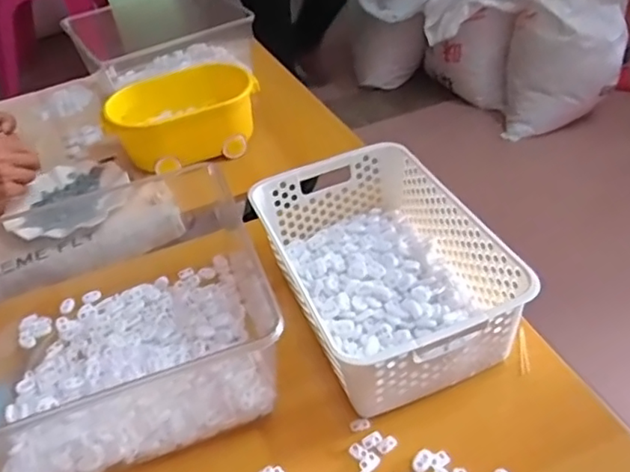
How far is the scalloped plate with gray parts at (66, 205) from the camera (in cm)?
93.3
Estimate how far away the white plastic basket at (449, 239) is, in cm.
66.9
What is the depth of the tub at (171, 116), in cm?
98.4
